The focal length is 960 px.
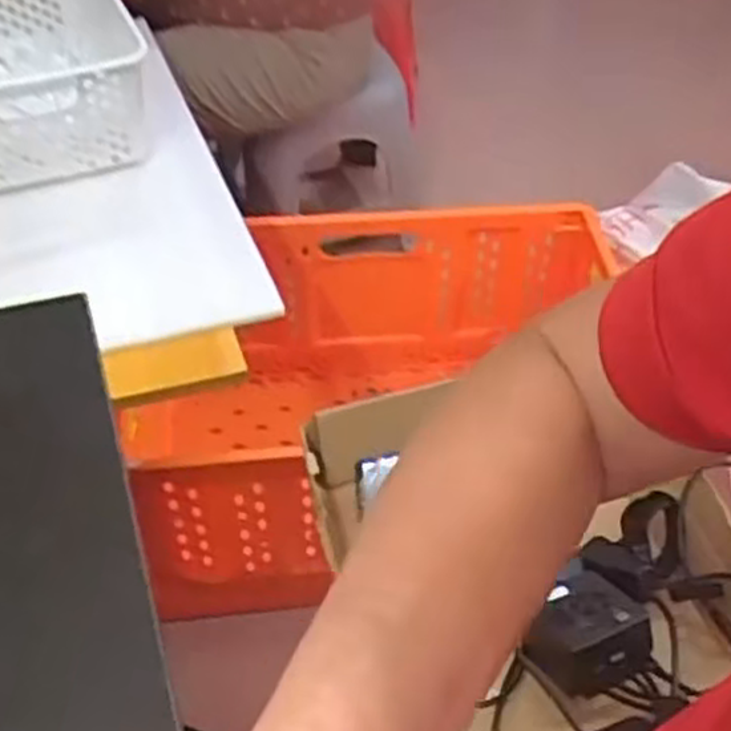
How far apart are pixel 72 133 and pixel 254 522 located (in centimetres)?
43.0

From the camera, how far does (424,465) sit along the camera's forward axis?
0.927 feet

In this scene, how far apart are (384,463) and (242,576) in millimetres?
342

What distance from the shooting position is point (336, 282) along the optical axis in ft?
4.36

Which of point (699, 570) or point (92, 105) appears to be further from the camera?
point (92, 105)

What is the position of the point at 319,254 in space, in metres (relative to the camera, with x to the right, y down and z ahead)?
(-0.059, -0.146, 1.294)

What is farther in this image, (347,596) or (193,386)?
(193,386)

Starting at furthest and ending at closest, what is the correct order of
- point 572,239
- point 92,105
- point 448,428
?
1. point 572,239
2. point 92,105
3. point 448,428

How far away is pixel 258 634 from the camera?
3.698 feet

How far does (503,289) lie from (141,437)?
0.54 metres

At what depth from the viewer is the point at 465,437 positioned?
0.976 feet

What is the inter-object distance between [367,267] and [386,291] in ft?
0.17

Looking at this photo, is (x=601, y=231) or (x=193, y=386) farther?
(x=601, y=231)

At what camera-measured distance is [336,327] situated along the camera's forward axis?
54.75 inches

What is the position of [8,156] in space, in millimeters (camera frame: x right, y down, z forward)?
(-315, -185, 891)

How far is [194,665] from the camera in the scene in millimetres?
1065

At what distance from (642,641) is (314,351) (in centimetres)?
81.0

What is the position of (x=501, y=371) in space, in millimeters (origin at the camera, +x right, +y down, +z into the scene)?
(46, 2, 321)

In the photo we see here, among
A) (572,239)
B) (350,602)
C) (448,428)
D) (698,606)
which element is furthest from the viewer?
(572,239)

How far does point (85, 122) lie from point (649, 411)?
28.48 inches

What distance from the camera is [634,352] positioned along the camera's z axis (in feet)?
0.97

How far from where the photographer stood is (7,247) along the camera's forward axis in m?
0.90

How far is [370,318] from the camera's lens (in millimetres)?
1383
